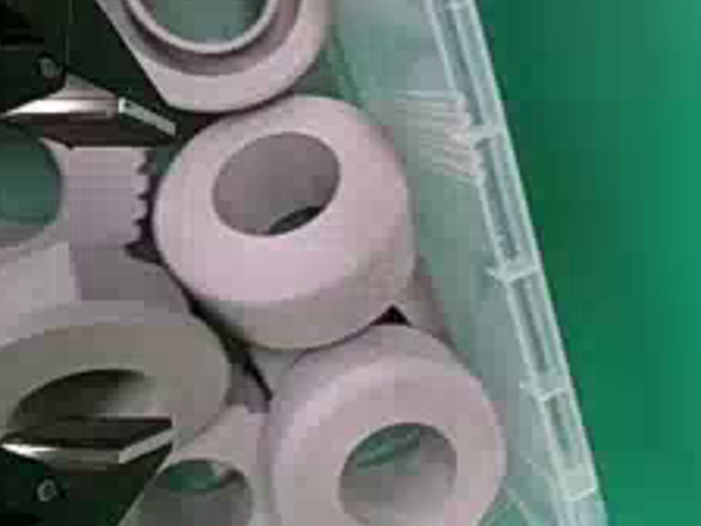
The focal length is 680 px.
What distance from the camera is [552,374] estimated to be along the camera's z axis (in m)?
0.230

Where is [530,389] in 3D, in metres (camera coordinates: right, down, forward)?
(0.065, 0.046, 0.235)

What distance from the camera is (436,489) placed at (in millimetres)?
284

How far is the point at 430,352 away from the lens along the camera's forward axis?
0.893ft

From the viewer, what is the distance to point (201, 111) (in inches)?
10.76

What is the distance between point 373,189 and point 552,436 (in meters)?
0.113

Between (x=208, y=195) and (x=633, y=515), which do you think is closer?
(x=208, y=195)

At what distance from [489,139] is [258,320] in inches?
4.27

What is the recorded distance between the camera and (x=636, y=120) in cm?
36.7

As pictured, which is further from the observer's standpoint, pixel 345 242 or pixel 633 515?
pixel 633 515

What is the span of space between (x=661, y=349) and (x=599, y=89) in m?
0.171

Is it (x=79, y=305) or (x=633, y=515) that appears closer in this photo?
(x=79, y=305)

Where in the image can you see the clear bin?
(508, 214)

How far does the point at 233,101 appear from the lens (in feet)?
0.892

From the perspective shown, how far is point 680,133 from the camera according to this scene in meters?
0.373

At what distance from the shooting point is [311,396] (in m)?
0.259

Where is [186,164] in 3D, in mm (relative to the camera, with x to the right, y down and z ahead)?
(-62, -38, 276)

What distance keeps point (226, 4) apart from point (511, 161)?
0.163m
